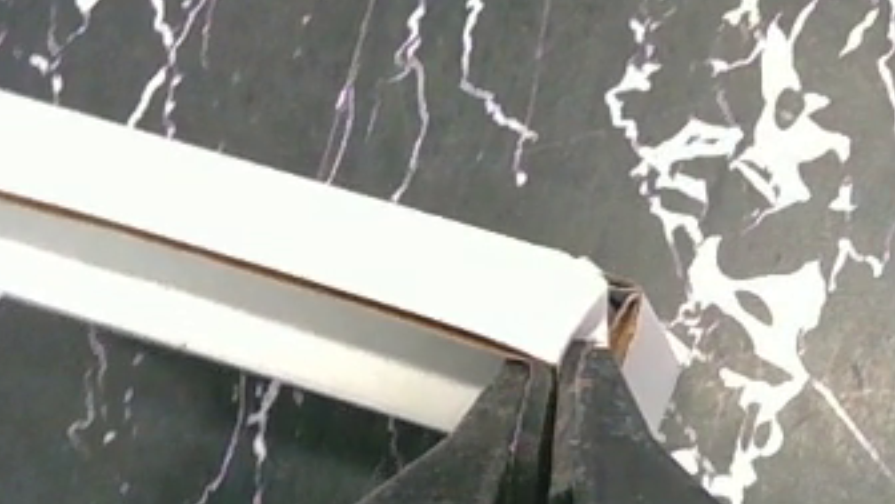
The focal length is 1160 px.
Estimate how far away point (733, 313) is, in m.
0.23
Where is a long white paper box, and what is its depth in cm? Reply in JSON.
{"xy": [302, 281], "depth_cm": 15.0}
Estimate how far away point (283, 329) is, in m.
0.16
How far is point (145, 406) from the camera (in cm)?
24.0
